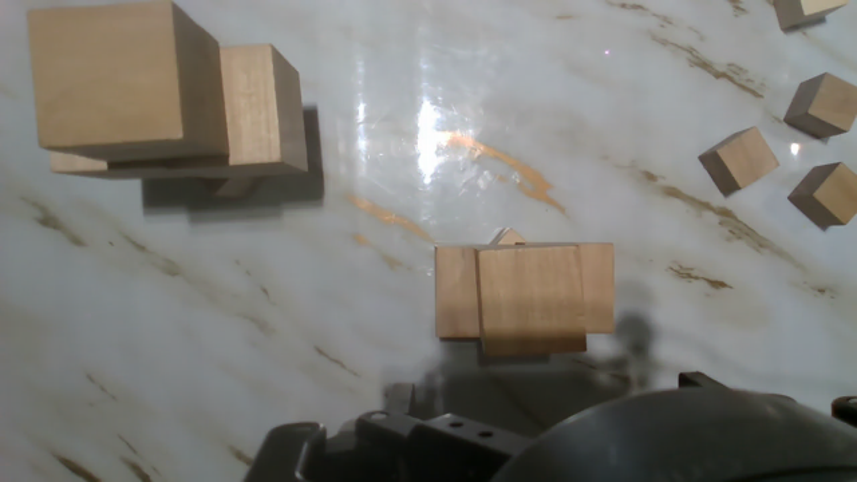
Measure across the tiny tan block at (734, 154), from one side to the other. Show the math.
Real size ≈ 3.2 cm
Edges: (725, 139), (751, 181)
Apparent size = √((751 - 725)² + (181 - 139)²) = 49 px
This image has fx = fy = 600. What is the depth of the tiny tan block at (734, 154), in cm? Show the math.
Depth = focal length × real size / apparent size = 600 × 3.2 / 49 = 39.2 cm
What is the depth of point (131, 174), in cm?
34.2
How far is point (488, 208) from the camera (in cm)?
42.7
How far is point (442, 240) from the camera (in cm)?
42.8
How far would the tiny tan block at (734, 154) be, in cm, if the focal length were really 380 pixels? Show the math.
Depth = focal length × real size / apparent size = 380 × 3.2 / 49 = 24.8 cm
